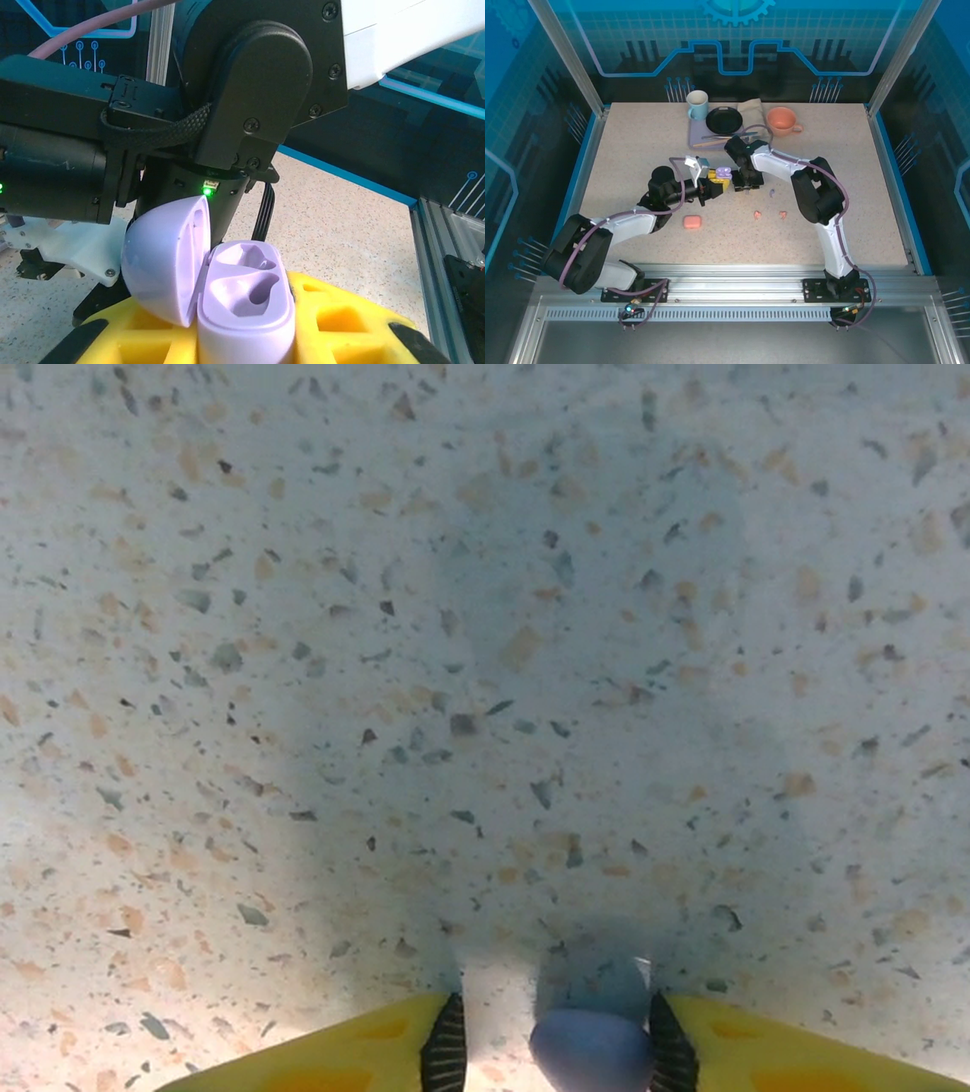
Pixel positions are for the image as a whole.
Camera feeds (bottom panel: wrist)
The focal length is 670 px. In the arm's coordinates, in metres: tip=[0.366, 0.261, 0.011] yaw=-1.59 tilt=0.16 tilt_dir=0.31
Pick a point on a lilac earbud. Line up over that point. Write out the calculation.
Lilac earbud: pixel (590, 1063)
Where the gripper would land: (556, 1028)
Offset right in the picture ≈ 0.005 m
Offset up in the picture ≈ 0.001 m
Picture right, in the arm's axes = (cos(yaw), sin(yaw)) = (cos(-1.59), sin(-1.59)) = (-0.019, -1.000)
Picture up, in the arm's axes = (-sin(yaw), cos(yaw)) = (1.000, -0.019)
Move = offset right × picture right + offset up × picture up = 0.005 × (-0.019, -1.000) + 0.001 × (1.000, -0.019) = (0.001, -0.005) m
Target = tip + move = (0.366, 0.261) + (0.001, -0.005) = (0.367, 0.256) m
Distance to move = √(0.001² + (-0.005)²) = 0.005 m
Lined up before moving (within 0.02 m)? 0.005 < 0.02, so yes
